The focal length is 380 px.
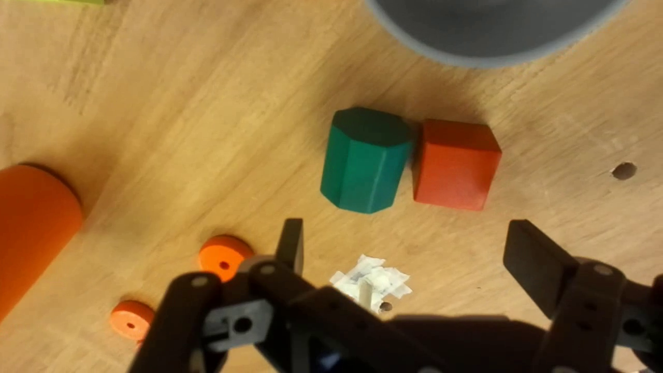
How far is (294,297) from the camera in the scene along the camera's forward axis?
0.098 metres

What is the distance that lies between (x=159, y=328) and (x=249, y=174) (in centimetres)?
14.0

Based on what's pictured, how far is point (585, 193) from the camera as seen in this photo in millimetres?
198

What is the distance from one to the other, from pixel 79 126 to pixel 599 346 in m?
0.258

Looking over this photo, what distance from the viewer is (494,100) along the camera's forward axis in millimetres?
180

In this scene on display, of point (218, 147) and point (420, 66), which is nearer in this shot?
point (420, 66)

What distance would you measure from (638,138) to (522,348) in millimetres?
150

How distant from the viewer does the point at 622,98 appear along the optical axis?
0.560ft

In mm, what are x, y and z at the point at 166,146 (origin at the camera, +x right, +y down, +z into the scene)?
(-97, -25, 221)

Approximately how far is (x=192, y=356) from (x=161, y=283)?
232 mm

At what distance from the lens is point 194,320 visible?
0.301 feet

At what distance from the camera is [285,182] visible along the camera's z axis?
222 mm

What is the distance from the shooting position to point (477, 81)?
17.6 cm

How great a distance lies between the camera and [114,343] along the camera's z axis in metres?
0.345

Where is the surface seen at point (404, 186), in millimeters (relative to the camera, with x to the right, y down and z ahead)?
(40, -1, 212)

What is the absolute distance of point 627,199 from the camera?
19.7 centimetres

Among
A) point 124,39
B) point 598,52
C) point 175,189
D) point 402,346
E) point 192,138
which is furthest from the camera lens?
point 175,189

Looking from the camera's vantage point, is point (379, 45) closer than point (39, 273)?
Yes

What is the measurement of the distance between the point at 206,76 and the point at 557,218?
0.663 ft

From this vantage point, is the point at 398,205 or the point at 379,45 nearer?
the point at 379,45

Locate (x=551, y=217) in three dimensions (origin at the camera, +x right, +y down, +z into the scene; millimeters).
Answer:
(120, 16, 209)

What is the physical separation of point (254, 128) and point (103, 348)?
0.946ft

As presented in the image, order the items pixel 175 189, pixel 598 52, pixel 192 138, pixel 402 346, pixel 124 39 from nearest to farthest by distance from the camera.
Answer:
pixel 402 346 < pixel 598 52 < pixel 124 39 < pixel 192 138 < pixel 175 189
